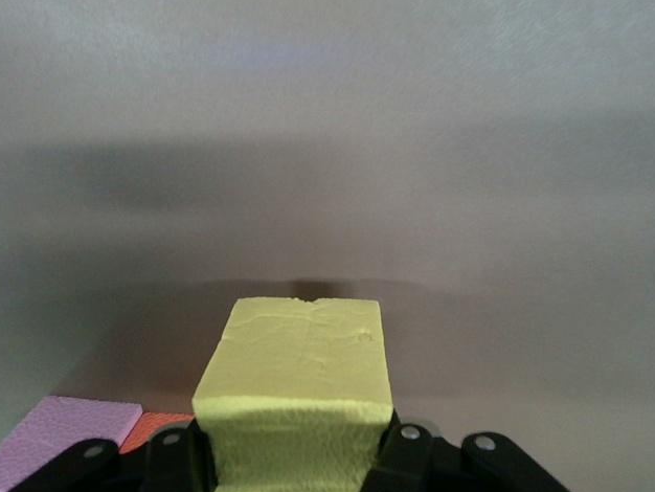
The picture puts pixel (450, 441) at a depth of 9.2 in.
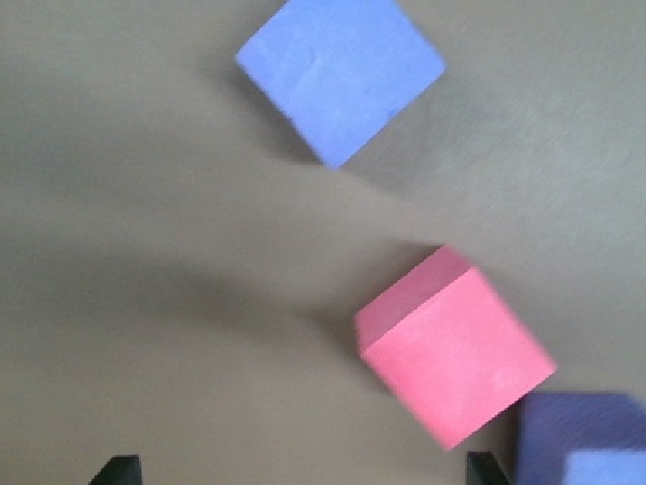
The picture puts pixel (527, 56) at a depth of 10.4 in.
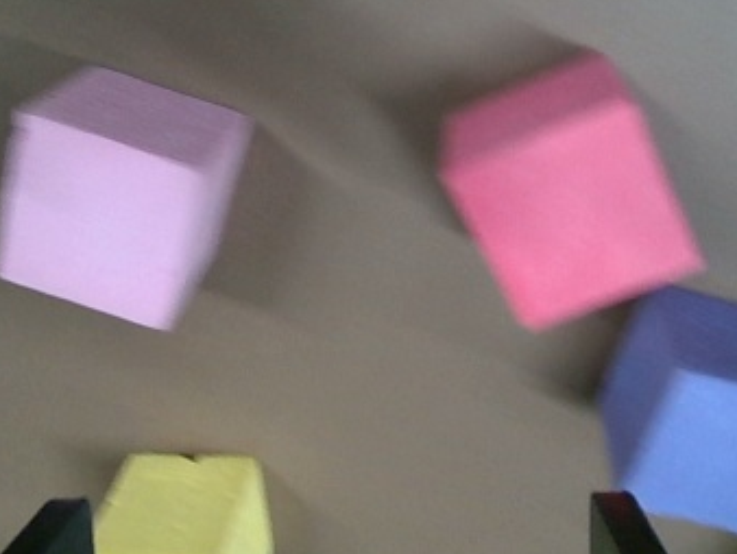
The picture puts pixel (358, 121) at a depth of 12.2 in.
